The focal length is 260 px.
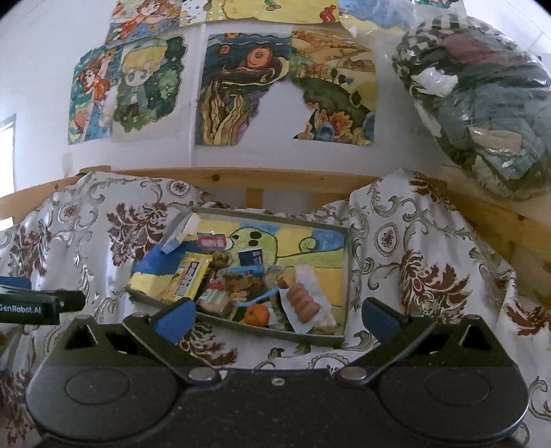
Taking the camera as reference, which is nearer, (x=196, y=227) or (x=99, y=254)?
(x=99, y=254)

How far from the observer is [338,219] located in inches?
23.15

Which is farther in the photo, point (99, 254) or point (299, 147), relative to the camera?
point (299, 147)

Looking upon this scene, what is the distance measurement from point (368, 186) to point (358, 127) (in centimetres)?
22.0

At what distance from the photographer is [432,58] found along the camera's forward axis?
0.36 meters

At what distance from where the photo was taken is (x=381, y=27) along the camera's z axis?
556mm

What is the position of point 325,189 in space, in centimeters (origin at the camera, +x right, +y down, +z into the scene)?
(12.3, -12.8, 66.6)

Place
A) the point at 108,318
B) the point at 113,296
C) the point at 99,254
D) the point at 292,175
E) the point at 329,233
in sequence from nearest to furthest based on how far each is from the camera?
the point at 108,318 → the point at 113,296 → the point at 99,254 → the point at 329,233 → the point at 292,175

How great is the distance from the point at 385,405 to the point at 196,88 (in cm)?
80.7

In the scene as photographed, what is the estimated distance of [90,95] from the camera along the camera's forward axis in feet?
2.04

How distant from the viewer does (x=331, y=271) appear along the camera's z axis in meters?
0.45

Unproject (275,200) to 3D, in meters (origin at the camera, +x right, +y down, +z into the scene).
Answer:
(-0.009, -0.101, 0.685)

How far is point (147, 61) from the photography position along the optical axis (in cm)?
60.0

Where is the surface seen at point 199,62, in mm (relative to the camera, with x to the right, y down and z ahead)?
(-237, -522, 612)

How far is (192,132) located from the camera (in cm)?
68.1

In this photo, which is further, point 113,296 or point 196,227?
point 196,227

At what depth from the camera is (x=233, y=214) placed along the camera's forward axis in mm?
547

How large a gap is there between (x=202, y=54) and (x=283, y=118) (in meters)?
0.33

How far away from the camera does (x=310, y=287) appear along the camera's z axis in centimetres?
38.8

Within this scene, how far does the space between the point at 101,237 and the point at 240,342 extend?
328 millimetres

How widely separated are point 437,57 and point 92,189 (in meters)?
0.81

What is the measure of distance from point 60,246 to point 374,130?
2.765 feet

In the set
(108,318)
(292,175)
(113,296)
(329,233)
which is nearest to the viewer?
(108,318)
